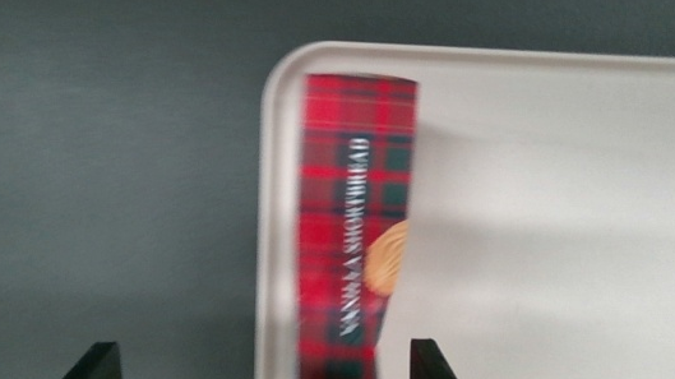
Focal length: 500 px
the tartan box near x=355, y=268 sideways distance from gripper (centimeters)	right by 3.1
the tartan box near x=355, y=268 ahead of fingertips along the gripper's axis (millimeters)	8
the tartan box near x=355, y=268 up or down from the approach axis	up
